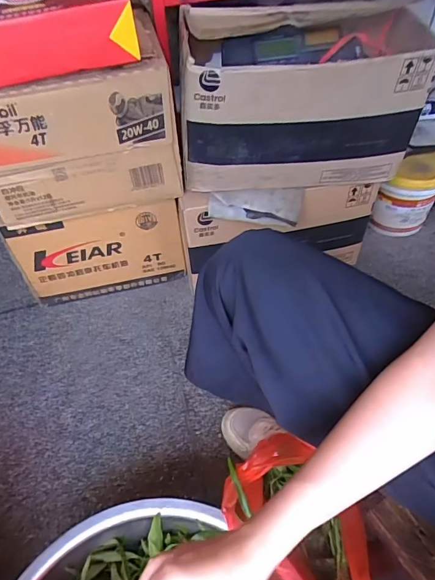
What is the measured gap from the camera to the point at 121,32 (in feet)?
1.90

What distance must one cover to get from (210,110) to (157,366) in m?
0.49

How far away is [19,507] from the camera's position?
67.4 centimetres

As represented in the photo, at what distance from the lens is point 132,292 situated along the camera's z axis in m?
0.99

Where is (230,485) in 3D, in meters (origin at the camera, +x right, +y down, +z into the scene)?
(0.017, 0.260, 0.535)

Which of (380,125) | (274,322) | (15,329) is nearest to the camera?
(274,322)

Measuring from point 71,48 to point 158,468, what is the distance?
2.204 feet

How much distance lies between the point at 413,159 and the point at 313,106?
445 mm

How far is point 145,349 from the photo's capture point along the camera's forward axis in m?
0.88

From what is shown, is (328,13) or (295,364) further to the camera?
(328,13)

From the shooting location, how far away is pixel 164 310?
37.42 inches

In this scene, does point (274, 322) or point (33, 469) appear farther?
point (33, 469)

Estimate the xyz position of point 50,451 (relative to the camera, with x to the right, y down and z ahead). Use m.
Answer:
(-0.307, 0.298, 0.734)

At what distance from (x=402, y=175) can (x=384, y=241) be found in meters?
0.17

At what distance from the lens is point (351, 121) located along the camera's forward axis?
27.15 inches

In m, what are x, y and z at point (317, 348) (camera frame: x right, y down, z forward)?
(0.099, 0.058, 0.407)

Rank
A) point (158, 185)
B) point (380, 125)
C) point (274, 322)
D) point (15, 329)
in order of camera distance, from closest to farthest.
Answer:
1. point (274, 322)
2. point (380, 125)
3. point (158, 185)
4. point (15, 329)

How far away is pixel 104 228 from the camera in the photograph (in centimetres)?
84.9

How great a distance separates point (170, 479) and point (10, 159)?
0.60 metres

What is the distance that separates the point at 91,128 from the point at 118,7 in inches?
6.96

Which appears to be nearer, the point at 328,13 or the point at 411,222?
the point at 328,13

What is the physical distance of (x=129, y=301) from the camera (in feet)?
3.21

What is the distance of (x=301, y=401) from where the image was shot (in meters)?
0.42
